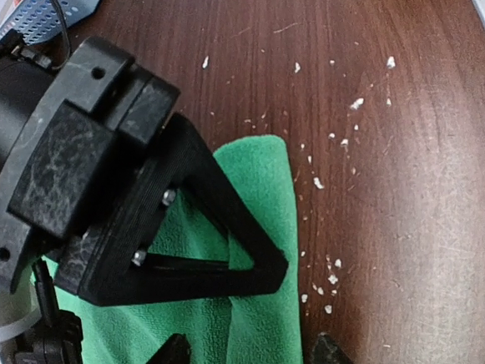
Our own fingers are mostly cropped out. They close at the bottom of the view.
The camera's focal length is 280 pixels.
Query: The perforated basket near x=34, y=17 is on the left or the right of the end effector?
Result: Left.
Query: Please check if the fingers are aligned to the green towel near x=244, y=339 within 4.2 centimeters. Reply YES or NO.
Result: YES.
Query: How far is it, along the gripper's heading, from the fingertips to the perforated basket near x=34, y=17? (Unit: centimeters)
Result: About 25 centimeters.
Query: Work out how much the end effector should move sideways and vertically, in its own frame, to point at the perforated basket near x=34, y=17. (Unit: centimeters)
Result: Left 28 centimeters, up 21 centimeters.
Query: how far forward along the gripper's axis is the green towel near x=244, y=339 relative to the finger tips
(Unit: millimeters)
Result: About 20 millimeters.
